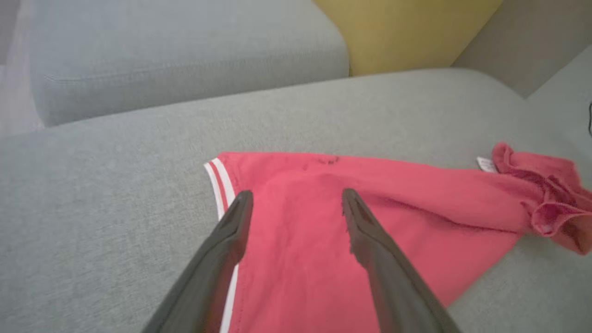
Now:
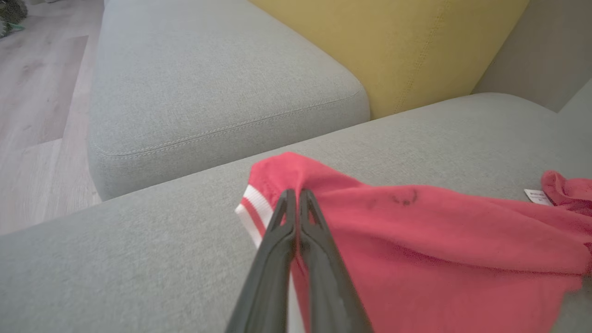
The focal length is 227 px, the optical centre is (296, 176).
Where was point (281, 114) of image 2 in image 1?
[254, 57]
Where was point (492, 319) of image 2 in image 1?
[422, 261]
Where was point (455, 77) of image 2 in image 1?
[437, 48]
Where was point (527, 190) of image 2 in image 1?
[479, 158]
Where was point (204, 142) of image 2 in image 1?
[166, 77]
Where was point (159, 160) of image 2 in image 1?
[113, 91]
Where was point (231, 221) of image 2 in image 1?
[186, 156]
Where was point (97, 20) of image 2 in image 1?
out of view
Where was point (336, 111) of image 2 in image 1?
[313, 65]
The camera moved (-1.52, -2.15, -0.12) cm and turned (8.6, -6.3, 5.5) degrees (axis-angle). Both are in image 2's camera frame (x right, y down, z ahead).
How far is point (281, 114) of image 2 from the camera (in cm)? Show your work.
Same point in image 1: (254, 57)
Lens distortion: small
With the camera's turn undone = (254, 57) rotated by (-8.6, 6.3, -5.5) degrees = (272, 102)
Disparity in y = 102 − 114 = -12 px
Pixels from centre = 102 − 176 = -74 px
Depth = (focal length × move down − pixels from centre × move ahead) / disparity = (227 × (-2.15) − (-74) × (-0.12)) / (-12) = (-488.05 − 8.88) / (-12) = -496.93 / (-12) = 41.4 cm
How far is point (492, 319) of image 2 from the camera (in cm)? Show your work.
Same point in image 1: (422, 261)
Lens distortion: too large to triangulate
Estimated depth ≈ 15.4 cm
